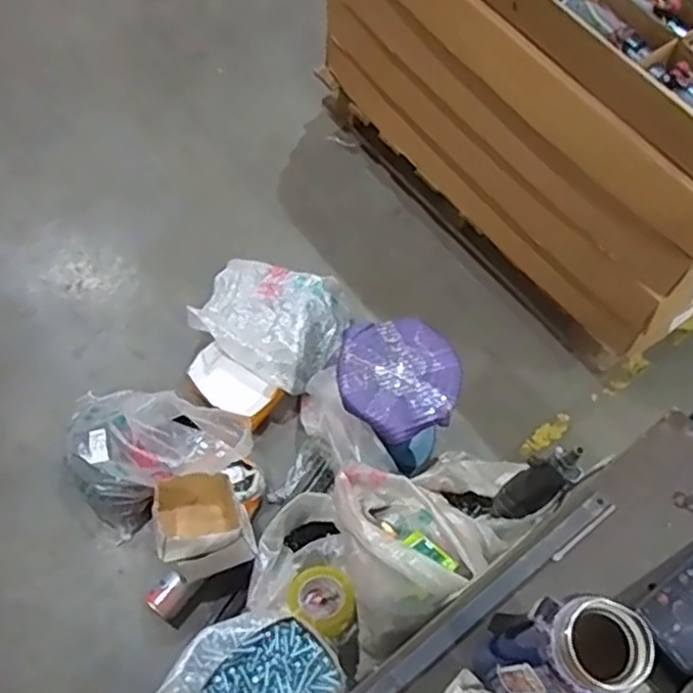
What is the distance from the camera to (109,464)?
1242 mm

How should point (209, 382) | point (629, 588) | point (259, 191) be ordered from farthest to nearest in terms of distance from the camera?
point (259, 191) > point (209, 382) > point (629, 588)

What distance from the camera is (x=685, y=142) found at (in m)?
1.13

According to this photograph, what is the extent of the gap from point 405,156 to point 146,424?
0.92 m

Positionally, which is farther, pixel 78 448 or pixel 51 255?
pixel 51 255

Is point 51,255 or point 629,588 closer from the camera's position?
point 629,588

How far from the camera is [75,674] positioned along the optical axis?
1201mm

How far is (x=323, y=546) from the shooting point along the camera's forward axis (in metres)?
1.23

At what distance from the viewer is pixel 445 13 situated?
4.586 ft

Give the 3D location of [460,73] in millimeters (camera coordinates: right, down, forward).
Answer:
(230, -553, 1483)

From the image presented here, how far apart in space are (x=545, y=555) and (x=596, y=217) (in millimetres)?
842

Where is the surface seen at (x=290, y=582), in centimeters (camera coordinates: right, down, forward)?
(-10.2, 42.4, 119.9)

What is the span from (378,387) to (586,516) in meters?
0.53

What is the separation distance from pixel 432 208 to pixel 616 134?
553mm

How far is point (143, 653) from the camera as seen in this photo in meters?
1.23

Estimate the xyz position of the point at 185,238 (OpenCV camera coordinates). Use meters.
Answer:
(-0.394, -0.254, 1.695)

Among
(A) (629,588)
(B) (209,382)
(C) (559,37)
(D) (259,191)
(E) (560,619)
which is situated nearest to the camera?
(E) (560,619)

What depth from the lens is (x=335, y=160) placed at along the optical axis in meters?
1.87

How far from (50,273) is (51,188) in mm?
245

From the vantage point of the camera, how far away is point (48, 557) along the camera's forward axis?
1268 mm

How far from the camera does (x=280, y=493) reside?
4.482 feet

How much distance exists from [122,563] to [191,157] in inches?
41.91

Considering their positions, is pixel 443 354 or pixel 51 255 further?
pixel 51 255
